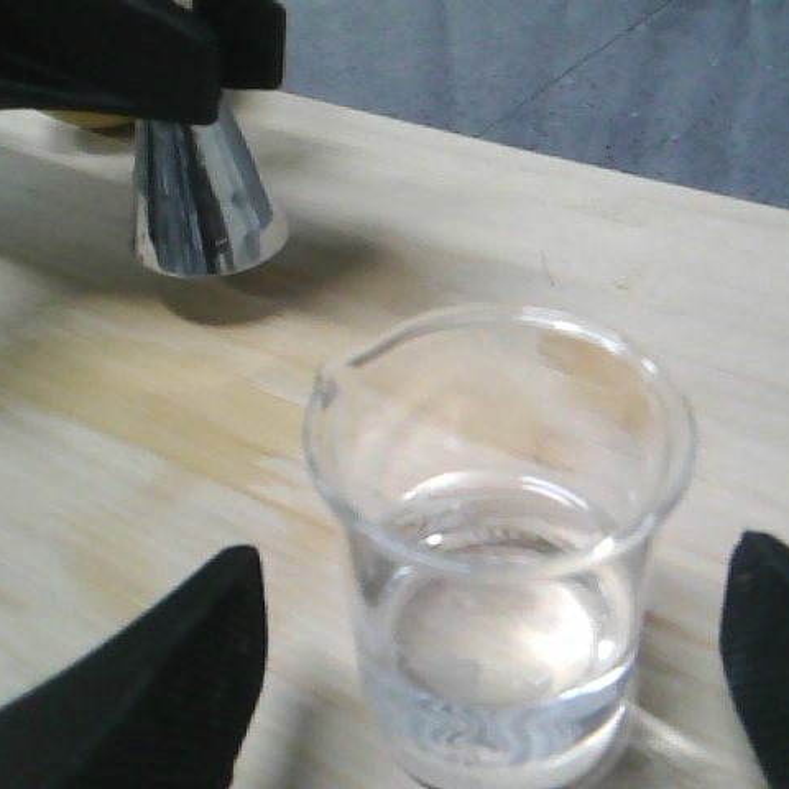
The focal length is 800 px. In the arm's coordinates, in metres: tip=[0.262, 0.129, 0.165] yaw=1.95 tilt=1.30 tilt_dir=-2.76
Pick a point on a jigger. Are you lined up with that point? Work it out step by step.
Jigger: pixel (209, 221)
Spot straight below the gripper: (509, 703)
Gap right in the image ≈ -0.073 m
Gap up in the image ≈ 0.115 m
Image right, in the arm's axes = (cos(yaw), sin(yaw)) = (cos(1.95), sin(1.95)) = (-0.370, 0.929)
Image up, in the arm's axes = (-sin(yaw), cos(yaw)) = (-0.929, -0.370)
Move = gap right × image right + gap up × image up = -0.073 × (-0.370, 0.929) + 0.115 × (-0.929, -0.370) = (-0.080, -0.110) m
New position = tip + move = (0.262, 0.129) + (-0.080, -0.110) = (0.182, 0.019) m
Distance to move = √((-0.080)² + (-0.110)²) = 0.136 m
Lined up (within 0.02 m)? 0.136 ≥ 0.02, so no
